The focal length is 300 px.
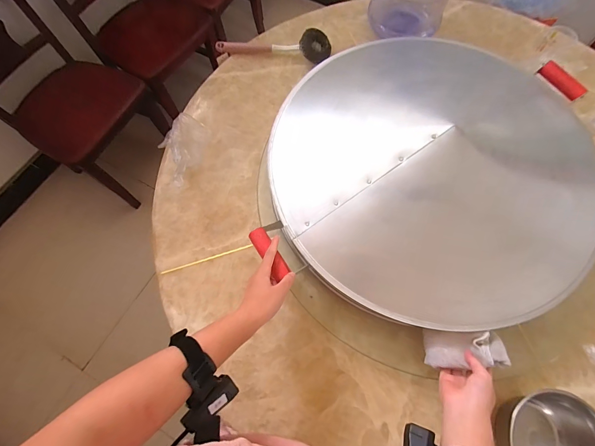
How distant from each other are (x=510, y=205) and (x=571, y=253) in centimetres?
13.6

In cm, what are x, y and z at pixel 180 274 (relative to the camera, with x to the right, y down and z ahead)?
(-24.4, 10.7, 63.4)

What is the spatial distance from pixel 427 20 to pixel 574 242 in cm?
66.2

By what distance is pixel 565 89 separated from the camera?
0.64 meters

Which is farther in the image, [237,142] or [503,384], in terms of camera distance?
[237,142]

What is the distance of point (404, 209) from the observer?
0.52 m

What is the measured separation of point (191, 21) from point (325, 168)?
4.802ft

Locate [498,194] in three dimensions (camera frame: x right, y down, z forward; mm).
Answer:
(337, -48, 510)

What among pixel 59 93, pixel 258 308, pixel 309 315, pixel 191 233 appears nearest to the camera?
pixel 258 308

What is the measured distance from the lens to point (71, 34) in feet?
4.28

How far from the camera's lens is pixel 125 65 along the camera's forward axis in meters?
1.48

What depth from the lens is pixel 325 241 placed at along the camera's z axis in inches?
21.19

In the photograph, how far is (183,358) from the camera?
0.35 meters

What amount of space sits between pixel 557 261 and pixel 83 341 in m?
1.98

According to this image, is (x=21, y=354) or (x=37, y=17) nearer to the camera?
(x=37, y=17)

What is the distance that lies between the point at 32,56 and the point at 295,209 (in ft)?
4.72

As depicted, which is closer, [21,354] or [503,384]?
[503,384]

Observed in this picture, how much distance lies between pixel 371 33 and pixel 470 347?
83.5cm

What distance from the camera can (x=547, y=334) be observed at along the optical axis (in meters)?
0.58

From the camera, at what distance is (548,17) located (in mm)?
1158

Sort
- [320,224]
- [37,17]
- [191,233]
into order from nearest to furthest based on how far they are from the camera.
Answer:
[320,224] < [191,233] < [37,17]

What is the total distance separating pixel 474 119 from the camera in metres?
0.54

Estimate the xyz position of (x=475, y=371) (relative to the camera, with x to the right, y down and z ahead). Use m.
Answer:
(0.262, 0.219, 0.448)
